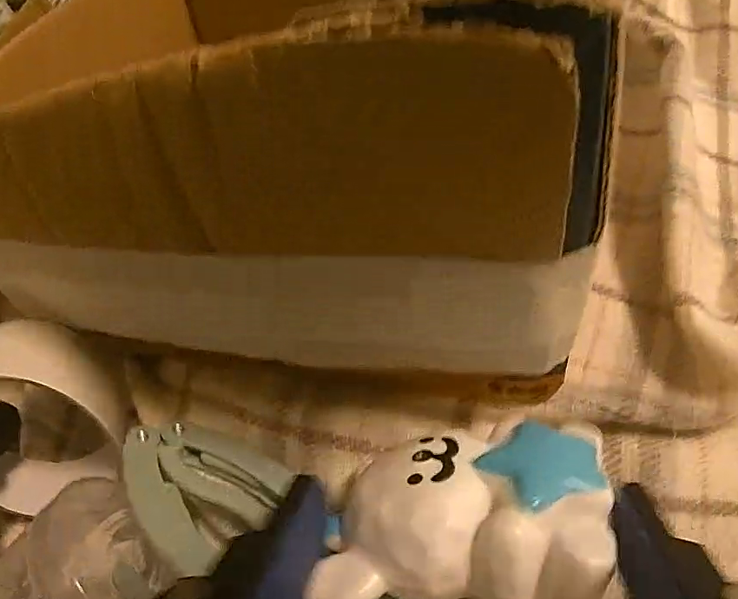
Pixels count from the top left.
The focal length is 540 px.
Query: Pixel x=81, y=108 and the tape roll located at x=34, y=374: which is further from the camera?
Result: The tape roll located at x=34, y=374, it's more distant.
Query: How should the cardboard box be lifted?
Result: Support it from underneath
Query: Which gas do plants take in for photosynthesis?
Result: Carbon dioxide
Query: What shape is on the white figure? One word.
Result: Star
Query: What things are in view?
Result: A cardboard box, a white figure with a face, a pale green hinged object, a white ring and some clear plastic on a checked cloth.
